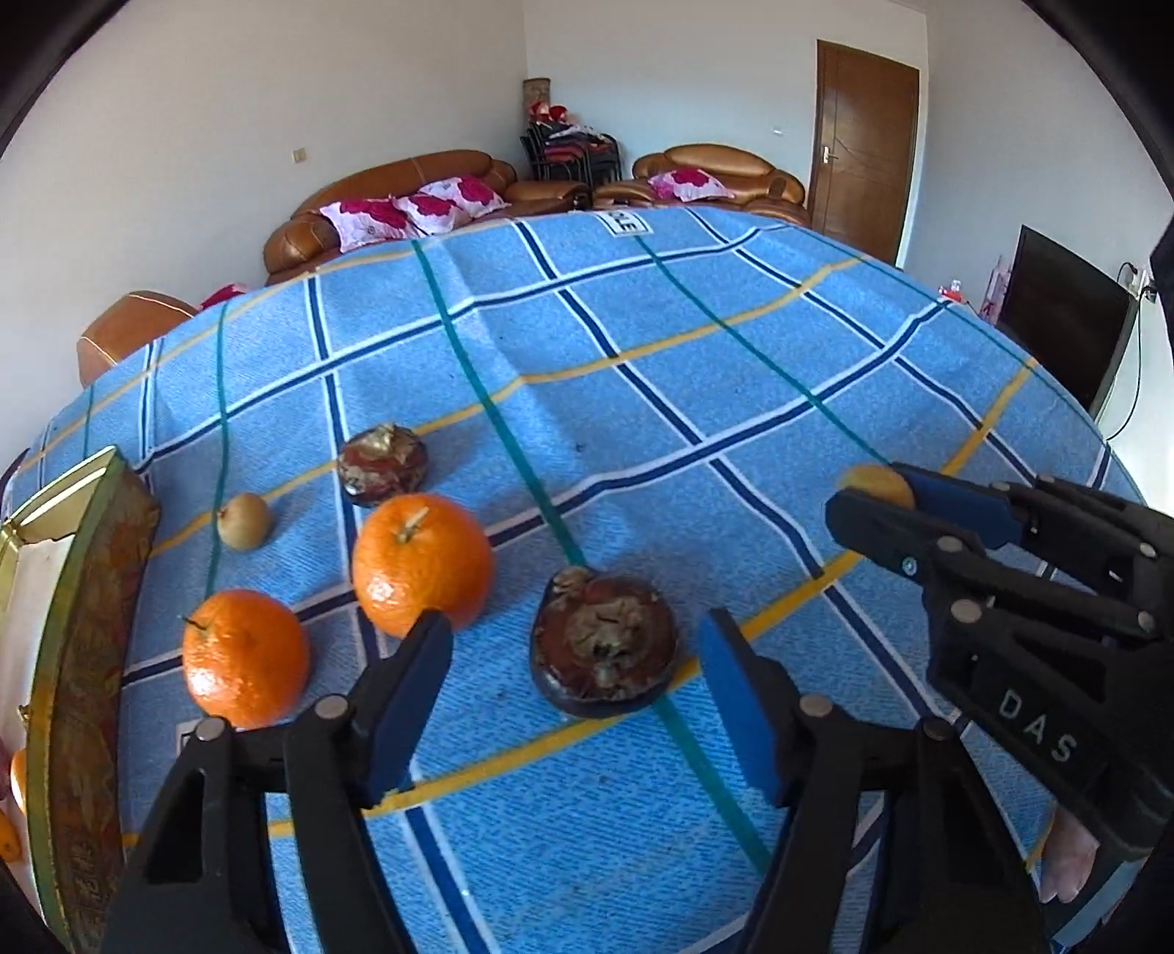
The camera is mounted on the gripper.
Q: How wide do my fingers need to spread to hold the dark brown wrinkled fruit at x=605, y=634? Round it.
A: 4 cm, roughly.
Q: Could you estimate how far the small yellow fruit at x=242, y=521 is from the camera? Round it.
A: It's 16 cm away.
